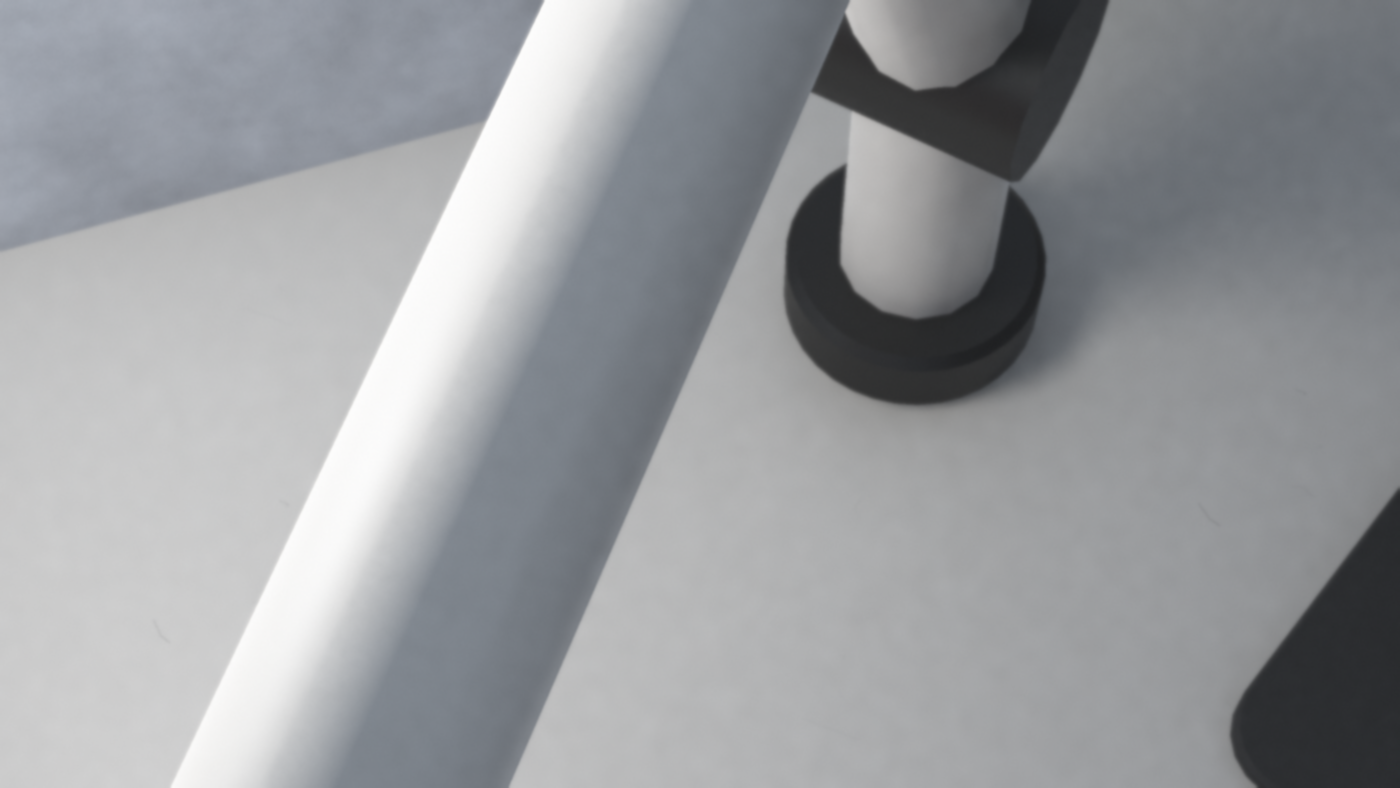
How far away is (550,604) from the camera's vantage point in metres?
0.440

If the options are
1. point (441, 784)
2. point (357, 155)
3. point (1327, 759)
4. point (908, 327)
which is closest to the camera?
point (441, 784)

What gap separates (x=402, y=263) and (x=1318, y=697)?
39.0cm

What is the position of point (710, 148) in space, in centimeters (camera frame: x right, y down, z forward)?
(0.2, -4.8, 45.9)

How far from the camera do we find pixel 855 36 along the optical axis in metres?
0.743

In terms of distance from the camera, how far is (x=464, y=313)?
445mm

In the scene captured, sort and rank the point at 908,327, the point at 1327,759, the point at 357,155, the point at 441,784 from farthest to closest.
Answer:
1. the point at 357,155
2. the point at 908,327
3. the point at 1327,759
4. the point at 441,784

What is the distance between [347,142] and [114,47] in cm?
12.1

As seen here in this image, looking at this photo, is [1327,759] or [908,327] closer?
[1327,759]

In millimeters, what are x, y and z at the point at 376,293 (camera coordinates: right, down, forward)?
(-129, -40, 929)

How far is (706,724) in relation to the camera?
33.22 inches

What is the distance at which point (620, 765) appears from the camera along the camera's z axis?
83.7 cm

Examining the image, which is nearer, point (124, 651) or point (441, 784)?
point (441, 784)

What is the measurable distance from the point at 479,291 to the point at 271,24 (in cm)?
45.7

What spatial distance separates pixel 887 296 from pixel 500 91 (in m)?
0.192

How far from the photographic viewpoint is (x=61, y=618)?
865 mm

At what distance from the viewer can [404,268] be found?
93.4cm

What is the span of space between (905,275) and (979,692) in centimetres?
15.4

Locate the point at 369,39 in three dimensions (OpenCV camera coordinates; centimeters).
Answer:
(-12.7, -13.6, 89.7)

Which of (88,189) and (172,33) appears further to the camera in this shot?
(88,189)

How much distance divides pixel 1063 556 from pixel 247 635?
0.486 m

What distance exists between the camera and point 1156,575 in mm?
870

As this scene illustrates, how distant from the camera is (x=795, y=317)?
901mm
